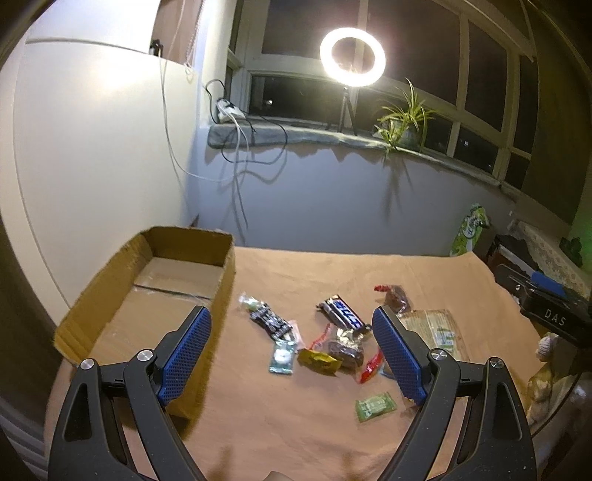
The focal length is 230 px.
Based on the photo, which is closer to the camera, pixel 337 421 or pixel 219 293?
pixel 337 421

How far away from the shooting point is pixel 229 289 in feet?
1.034

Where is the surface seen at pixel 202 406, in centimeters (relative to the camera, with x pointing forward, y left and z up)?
(17.3, 8.9, -15.8)

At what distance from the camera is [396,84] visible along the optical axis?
1150mm

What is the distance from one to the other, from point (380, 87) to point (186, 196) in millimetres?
1391

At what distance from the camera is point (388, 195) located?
78.0 centimetres

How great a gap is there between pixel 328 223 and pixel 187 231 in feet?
1.916

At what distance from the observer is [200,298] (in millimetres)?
293

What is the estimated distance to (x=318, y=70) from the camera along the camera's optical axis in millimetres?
1101

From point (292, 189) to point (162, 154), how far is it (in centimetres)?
43.7

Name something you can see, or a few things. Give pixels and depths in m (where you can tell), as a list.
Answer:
- empty cardboard box [177,255]: 0.352 m
- blue chocolate bar [342,310]: 0.286 m
- dark patterned packet [269,319]: 0.275 m
- white panel [92,166]
- green candy [376,406]: 0.185 m
- tan-covered table [333,269]: 0.386 m

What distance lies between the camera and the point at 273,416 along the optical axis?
0.579 ft

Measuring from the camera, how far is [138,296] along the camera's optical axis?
27.3 centimetres

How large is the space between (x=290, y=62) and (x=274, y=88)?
0.208 meters

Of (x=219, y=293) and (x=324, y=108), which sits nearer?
(x=219, y=293)

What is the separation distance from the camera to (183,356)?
0.251 ft

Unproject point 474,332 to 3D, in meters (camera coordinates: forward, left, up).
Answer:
(0.271, -0.306, -0.144)

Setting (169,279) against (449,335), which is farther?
(169,279)
